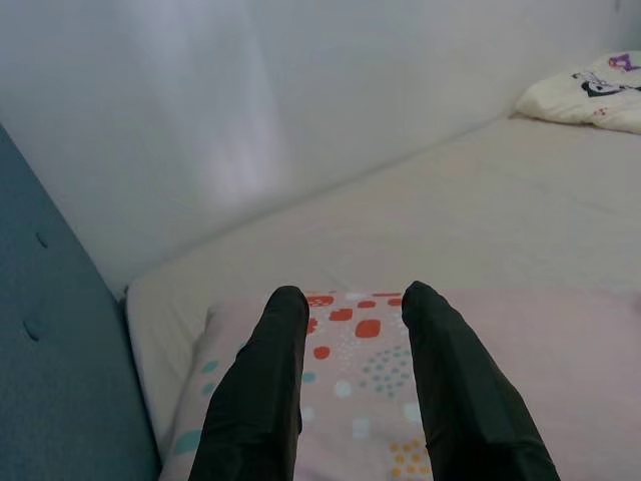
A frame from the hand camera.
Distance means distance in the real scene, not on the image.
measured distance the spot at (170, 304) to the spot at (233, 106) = 43.5 centimeters
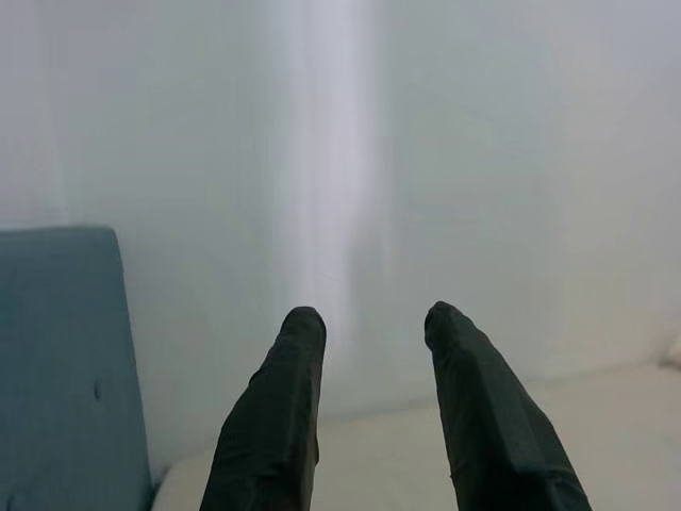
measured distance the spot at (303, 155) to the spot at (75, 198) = 41.9 centimeters
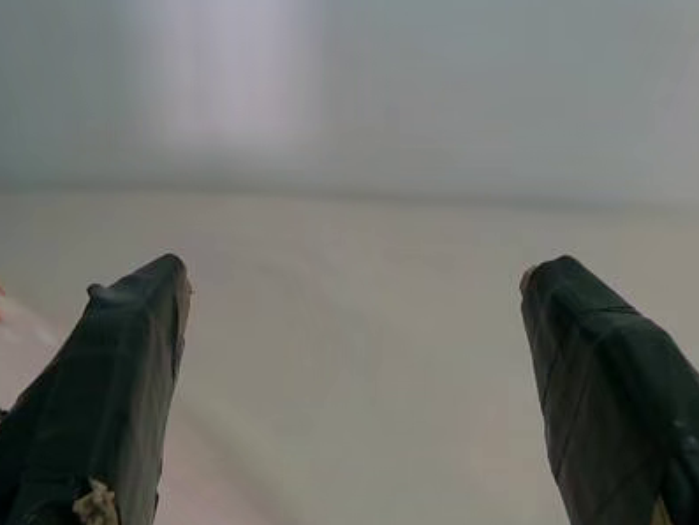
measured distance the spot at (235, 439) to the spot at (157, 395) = 43.2 centimeters
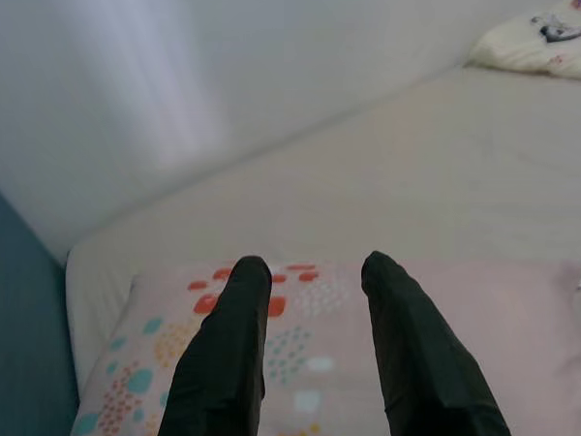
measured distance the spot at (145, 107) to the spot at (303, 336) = 64.6 centimeters
